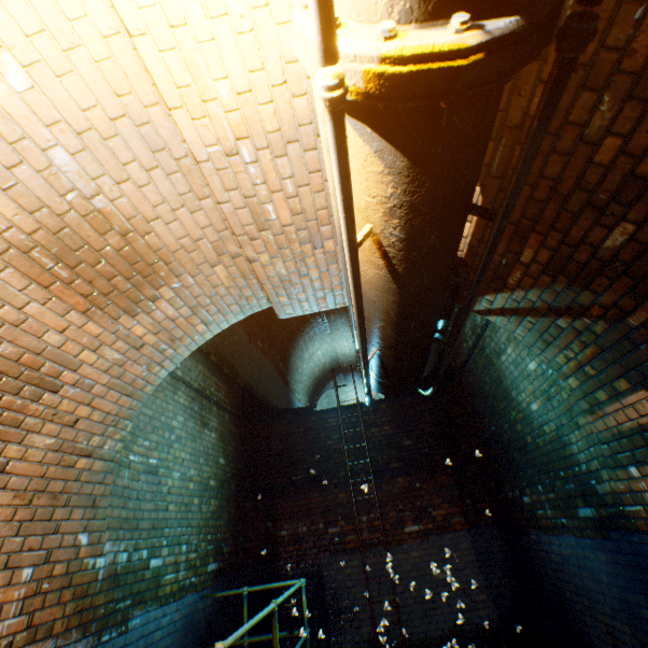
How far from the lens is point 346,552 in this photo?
20.8 feet

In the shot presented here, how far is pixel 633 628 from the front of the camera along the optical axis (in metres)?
3.04

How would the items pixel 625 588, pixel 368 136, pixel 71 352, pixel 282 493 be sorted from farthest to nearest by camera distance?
pixel 282 493, pixel 625 588, pixel 71 352, pixel 368 136

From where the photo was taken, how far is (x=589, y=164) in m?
1.73

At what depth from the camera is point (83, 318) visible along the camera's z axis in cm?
248

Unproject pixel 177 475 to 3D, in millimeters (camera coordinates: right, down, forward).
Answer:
(-1938, 2002, 4604)

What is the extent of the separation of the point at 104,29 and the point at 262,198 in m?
1.07

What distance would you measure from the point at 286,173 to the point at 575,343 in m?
2.47

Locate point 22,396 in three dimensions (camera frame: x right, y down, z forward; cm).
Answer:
(-201, 48, 234)

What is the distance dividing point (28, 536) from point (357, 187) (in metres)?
3.25

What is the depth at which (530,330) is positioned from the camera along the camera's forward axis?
115 inches

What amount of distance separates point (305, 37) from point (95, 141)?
5.48 feet

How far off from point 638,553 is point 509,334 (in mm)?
2344

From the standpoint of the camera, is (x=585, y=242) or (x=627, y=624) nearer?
(x=585, y=242)

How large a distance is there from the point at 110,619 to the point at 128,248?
10.8 ft

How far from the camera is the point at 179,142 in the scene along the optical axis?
2.05 metres

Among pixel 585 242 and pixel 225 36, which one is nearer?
pixel 225 36

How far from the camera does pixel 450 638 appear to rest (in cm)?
557

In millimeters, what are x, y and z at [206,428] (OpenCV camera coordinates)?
(-1922, 1719, 5686)

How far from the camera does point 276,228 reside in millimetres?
2593

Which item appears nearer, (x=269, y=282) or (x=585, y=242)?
(x=585, y=242)

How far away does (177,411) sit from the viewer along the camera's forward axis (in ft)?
16.1

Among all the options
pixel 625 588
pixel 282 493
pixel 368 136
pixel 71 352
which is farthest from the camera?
pixel 282 493
